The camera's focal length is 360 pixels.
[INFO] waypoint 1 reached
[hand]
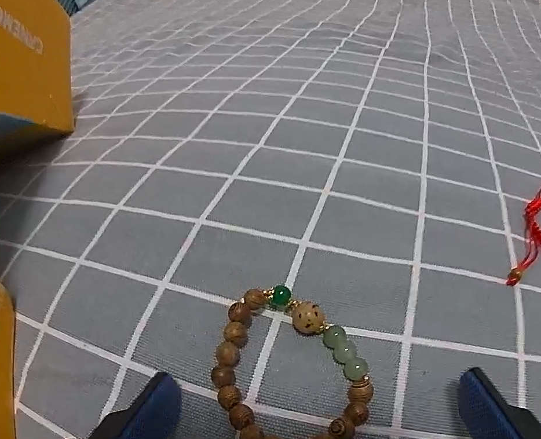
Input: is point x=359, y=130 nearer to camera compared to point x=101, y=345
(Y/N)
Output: N
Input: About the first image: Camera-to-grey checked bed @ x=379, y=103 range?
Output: 26.3 cm, roughly.
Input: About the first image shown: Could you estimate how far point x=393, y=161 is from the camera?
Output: 20.3 cm, roughly.
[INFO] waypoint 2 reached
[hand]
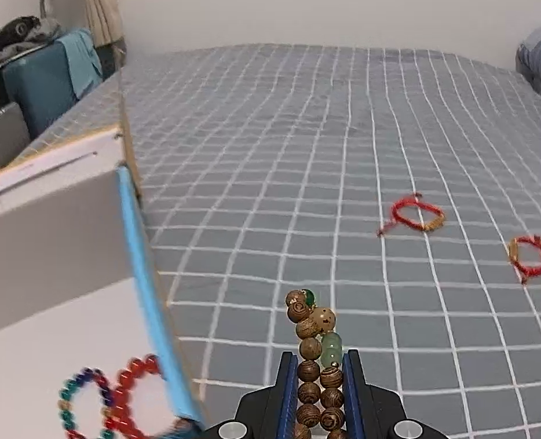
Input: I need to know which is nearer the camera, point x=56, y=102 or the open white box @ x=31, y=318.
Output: That's the open white box @ x=31, y=318.
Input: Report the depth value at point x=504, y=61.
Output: Point x=504, y=61 sits about 97.5 cm away.
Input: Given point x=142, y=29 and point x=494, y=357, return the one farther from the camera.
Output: It's point x=142, y=29.
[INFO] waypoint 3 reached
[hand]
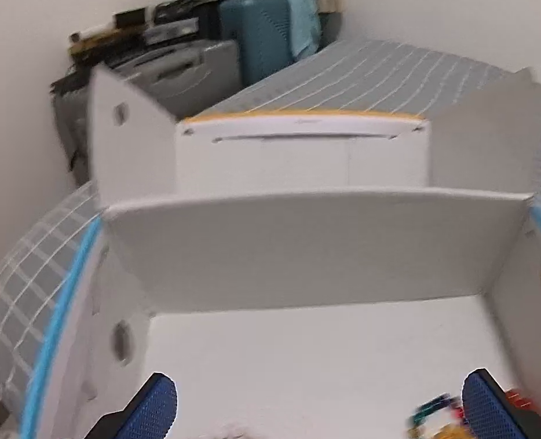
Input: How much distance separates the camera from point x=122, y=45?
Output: Depth: 74.8 cm.
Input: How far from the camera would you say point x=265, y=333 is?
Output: It's 28.8 cm away.
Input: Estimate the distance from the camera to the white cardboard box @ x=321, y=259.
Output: The white cardboard box @ x=321, y=259 sits about 27.2 cm away.
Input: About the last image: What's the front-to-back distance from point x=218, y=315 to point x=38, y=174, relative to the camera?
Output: Depth difference is 46.0 cm.
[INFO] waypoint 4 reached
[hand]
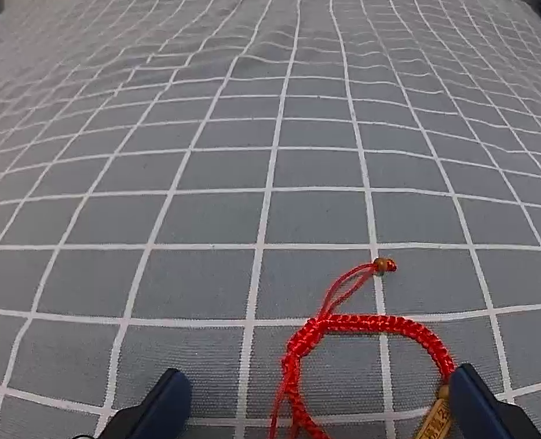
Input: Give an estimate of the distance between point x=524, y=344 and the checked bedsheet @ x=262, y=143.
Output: Straight line: 17.3 cm.
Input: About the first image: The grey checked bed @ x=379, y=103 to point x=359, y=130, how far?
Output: 5.3 cm
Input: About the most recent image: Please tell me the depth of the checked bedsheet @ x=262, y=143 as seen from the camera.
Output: 20.9 cm or so.
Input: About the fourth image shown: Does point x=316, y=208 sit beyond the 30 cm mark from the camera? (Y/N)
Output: N
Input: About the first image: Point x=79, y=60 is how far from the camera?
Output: It's about 45.0 cm away.
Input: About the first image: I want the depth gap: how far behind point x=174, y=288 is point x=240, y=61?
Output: Around 20.1 cm deeper.
